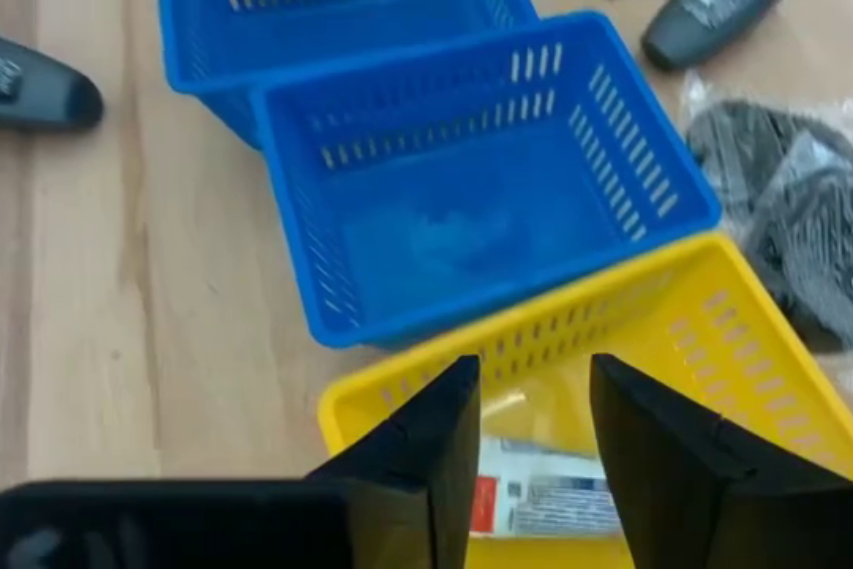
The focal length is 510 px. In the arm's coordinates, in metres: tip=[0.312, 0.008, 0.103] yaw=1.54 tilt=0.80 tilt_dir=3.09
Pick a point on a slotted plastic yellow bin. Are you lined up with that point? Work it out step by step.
Slotted plastic yellow bin: pixel (676, 310)
Spot straight below the gripper: (505, 444)
Offset right in the image ~ 0.070 m
Offset up in the image ~ 0.052 m
Image right, in the arm's axes = (cos(yaw), sin(yaw)) = (cos(1.54), sin(1.54)) = (0.031, 1.000)
Image up, in the arm's axes = (-sin(yaw), cos(yaw)) = (-1.000, 0.031)
Move = offset right * image right + offset up * image up = 0.070 * (0.031, 1.000) + 0.052 * (-1.000, 0.031) = (-0.050, 0.072) m
Goal = tip + move = (0.312, 0.008) + (-0.050, 0.072) = (0.262, 0.080) m
Distance to move = sqrt((-0.050)**2 + 0.072**2) = 0.088 m
Lined up (within 0.02 m)? 0.088 >= 0.02, so no
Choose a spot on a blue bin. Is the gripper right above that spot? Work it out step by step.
Blue bin: pixel (484, 168)
Spot straight below the gripper: (505, 444)
Offset right in the image ~ -0.009 m
Offset up in the image ~ 0.132 m
Image right, in the arm's axes = (cos(yaw), sin(yaw)) = (cos(1.54), sin(1.54)) = (0.031, 1.000)
Image up, in the arm's axes = (-sin(yaw), cos(yaw)) = (-1.000, 0.031)
Move = offset right * image right + offset up * image up = -0.009 * (0.031, 1.000) + 0.132 * (-1.000, 0.031) = (-0.132, -0.005) m
Goal = tip + move = (0.312, 0.008) + (-0.132, -0.005) = (0.180, 0.003) m
Distance to move = sqrt((-0.132)**2 + (-0.005)**2) = 0.132 m
Lined up (within 0.02 m)? 0.132 >= 0.02, so no
